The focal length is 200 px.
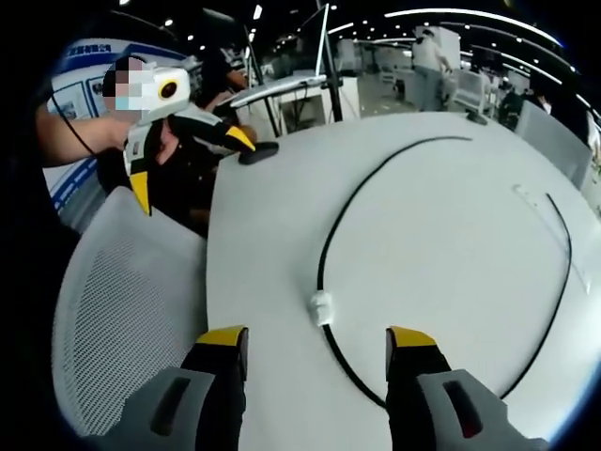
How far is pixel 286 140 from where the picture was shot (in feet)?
1.597

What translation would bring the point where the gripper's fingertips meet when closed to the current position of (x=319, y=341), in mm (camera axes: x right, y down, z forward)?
(6, 39, 40)

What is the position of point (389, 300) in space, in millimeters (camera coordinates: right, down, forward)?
(79, 67, 179)

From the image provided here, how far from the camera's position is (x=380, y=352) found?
0.481ft

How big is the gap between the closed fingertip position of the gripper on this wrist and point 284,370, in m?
0.075

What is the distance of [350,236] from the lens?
0.241 meters

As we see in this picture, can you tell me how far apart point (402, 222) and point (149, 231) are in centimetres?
35.7

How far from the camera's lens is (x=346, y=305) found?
184 millimetres

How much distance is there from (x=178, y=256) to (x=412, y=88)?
4.028 m

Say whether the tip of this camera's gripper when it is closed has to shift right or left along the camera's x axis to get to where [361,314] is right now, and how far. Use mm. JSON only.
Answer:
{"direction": "right", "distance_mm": 46}

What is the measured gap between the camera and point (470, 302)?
15.1cm

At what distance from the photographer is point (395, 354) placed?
7.0cm

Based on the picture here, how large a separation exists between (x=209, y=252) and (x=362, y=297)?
218 millimetres

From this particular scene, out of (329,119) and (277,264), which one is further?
(329,119)

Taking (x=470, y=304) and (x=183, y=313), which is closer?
(x=470, y=304)

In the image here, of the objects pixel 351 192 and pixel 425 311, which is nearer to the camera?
pixel 425 311

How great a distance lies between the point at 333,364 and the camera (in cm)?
14.8

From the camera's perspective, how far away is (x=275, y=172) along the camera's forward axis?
1.234 feet

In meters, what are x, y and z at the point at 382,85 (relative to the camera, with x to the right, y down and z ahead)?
(1.600, -3.239, 3.236)

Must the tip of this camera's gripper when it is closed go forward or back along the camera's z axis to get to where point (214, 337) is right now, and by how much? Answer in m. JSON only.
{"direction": "back", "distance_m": 0.044}

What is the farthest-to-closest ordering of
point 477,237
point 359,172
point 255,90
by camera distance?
1. point 255,90
2. point 359,172
3. point 477,237

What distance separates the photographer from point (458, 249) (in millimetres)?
195

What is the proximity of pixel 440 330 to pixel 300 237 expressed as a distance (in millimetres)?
198

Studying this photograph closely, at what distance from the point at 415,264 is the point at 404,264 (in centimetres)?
1.4

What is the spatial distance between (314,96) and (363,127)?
1608 millimetres

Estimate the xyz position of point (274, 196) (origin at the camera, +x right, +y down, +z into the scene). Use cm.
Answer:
(-5.8, -6.0, 32.2)

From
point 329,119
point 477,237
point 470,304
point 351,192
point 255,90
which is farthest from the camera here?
point 329,119
